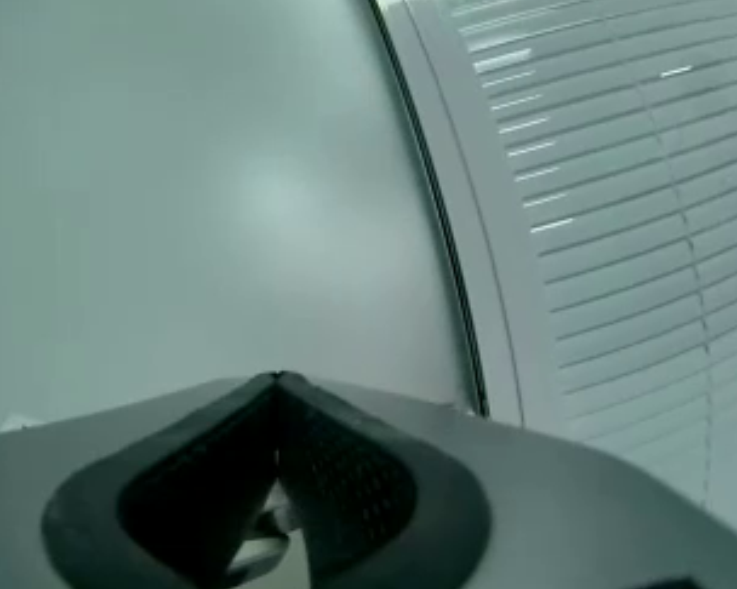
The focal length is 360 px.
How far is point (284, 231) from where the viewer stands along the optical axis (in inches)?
12.20

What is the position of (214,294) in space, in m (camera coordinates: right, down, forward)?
(-0.141, 0.004, 0.324)

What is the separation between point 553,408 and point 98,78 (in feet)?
1.897

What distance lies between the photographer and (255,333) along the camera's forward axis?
0.324 m

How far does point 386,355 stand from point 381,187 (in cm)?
13.7

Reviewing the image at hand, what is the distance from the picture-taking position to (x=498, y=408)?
0.279 meters

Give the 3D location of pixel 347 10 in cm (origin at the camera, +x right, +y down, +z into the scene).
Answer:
(-0.8, -26.2, 27.7)

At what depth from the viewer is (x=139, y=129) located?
314 millimetres

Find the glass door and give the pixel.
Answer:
[185, 129]

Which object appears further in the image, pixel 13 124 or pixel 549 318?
pixel 13 124

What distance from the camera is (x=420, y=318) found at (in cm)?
30.6

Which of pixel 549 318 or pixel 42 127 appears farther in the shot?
pixel 42 127

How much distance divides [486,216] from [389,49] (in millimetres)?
165

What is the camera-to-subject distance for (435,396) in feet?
1.019

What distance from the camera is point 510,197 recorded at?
0.263 m

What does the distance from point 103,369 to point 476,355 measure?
14.91 inches

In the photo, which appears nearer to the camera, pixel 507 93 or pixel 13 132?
pixel 507 93

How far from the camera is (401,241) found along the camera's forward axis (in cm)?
30.0
